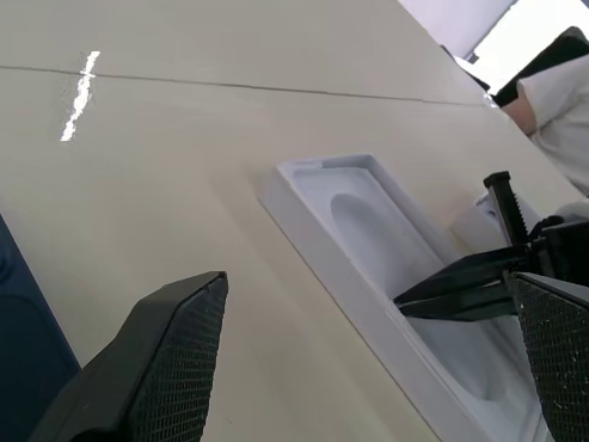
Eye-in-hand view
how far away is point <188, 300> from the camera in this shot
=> 0.082 m
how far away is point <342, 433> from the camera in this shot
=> 0.170 m
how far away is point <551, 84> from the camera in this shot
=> 0.920 m
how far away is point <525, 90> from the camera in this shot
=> 0.938 m
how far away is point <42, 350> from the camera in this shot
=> 0.127 m
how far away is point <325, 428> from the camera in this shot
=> 0.167 m
